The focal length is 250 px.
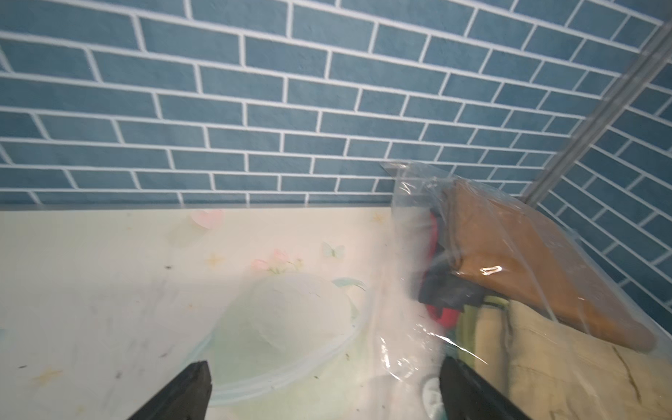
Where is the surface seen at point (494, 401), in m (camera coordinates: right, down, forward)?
(0.045, 0.051, 0.068)

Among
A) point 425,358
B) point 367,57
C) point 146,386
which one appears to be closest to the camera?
point 146,386

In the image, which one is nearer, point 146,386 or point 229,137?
point 146,386

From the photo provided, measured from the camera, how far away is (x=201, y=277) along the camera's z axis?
33.7cm

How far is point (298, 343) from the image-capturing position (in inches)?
11.93

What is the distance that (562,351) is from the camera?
10.42 inches

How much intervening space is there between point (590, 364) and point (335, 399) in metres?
0.274

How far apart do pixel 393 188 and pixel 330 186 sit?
5.96 inches

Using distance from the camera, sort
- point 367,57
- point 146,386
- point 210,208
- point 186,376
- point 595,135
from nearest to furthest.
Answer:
1. point 186,376
2. point 146,386
3. point 367,57
4. point 210,208
5. point 595,135

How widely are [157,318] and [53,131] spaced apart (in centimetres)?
28.1

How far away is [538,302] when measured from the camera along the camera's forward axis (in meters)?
0.309

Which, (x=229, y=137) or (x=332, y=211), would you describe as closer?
(x=229, y=137)

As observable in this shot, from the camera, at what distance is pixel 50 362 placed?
0.756 feet

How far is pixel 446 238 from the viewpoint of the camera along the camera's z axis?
0.365 metres

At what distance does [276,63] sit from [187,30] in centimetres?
11.2

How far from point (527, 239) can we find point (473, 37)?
12.32 inches

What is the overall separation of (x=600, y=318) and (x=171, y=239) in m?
0.599

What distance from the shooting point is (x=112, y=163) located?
1.192ft

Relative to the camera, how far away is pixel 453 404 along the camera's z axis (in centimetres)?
8.4

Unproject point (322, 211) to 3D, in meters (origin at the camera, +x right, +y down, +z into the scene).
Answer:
(-0.029, 0.005, 0.502)

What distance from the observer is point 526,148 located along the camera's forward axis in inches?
24.29

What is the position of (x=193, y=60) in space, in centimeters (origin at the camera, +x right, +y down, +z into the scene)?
(-19.1, -18.5, 33.0)

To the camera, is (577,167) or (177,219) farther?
(577,167)
